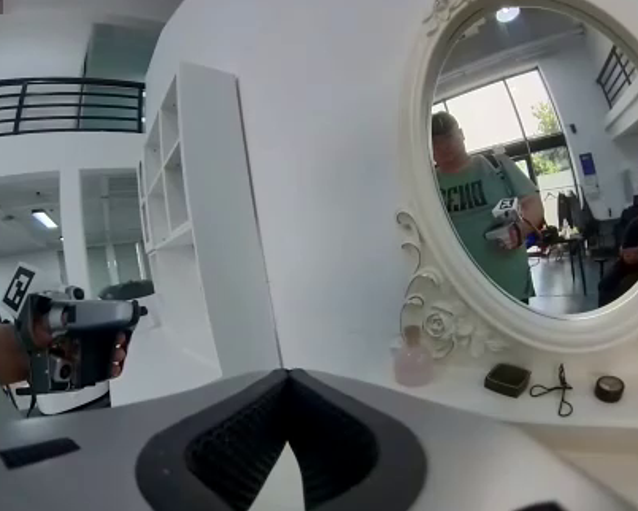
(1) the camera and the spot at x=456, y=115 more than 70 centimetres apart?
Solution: No
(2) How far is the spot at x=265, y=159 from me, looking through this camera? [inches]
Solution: Roughly 31 inches
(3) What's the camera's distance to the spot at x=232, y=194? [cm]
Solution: Roughly 80 centimetres
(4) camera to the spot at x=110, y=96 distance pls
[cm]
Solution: Roughly 211 centimetres
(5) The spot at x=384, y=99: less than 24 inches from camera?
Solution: Yes
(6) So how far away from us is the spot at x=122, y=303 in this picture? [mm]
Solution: Roughly 206 millimetres
